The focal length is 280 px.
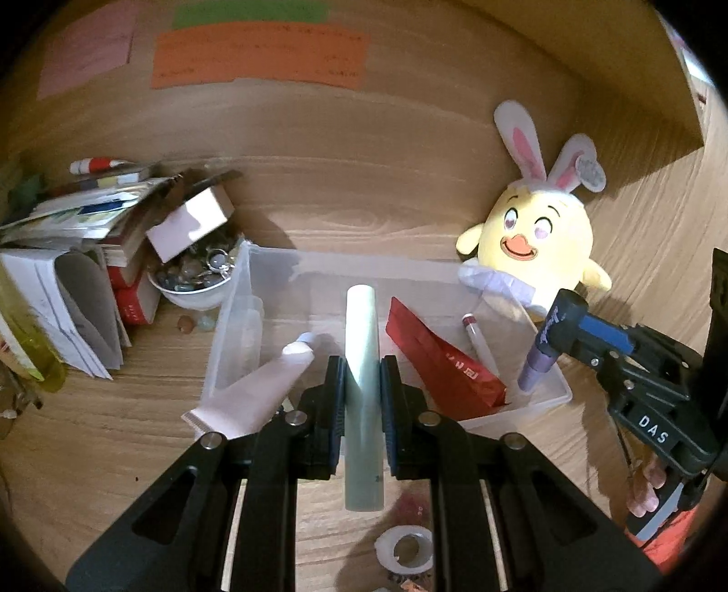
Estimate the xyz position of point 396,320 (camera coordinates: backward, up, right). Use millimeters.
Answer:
(-253, -24, 30)

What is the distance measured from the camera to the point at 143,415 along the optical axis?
16.0 cm

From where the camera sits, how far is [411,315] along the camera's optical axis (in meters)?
0.229

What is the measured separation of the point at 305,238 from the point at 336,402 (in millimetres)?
264

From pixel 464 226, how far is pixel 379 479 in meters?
0.363

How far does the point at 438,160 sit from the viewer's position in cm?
29.8

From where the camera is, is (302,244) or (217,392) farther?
(302,244)

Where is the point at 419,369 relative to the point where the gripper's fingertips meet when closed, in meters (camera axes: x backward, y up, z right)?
(-0.108, -0.032, 0.050)

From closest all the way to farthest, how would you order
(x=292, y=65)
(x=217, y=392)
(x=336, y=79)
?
(x=217, y=392) → (x=292, y=65) → (x=336, y=79)

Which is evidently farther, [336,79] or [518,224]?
[518,224]

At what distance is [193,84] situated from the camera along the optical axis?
0.168m

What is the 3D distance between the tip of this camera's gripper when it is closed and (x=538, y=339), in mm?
129

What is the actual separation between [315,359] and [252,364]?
0.056 metres

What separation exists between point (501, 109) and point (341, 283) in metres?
0.282

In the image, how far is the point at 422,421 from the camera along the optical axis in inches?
2.99

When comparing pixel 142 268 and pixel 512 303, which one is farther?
pixel 512 303

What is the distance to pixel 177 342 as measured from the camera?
0.722ft

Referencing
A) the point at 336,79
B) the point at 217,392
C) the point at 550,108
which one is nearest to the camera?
the point at 217,392

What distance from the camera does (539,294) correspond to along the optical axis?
0.835 ft

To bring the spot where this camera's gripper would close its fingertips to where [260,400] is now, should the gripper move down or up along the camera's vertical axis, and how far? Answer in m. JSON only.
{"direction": "down", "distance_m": 0.021}

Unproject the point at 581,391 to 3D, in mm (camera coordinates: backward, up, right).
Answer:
(-265, -127, 285)

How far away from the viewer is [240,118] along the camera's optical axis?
21.0 cm

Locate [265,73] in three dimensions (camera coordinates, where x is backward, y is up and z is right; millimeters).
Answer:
(-186, 204, -91)

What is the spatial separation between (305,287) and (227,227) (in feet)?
0.341

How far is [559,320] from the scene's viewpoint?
148mm

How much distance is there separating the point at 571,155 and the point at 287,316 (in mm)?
409

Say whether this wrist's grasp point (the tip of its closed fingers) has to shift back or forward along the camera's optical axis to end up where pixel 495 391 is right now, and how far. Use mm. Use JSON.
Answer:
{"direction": "forward", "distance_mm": 51}
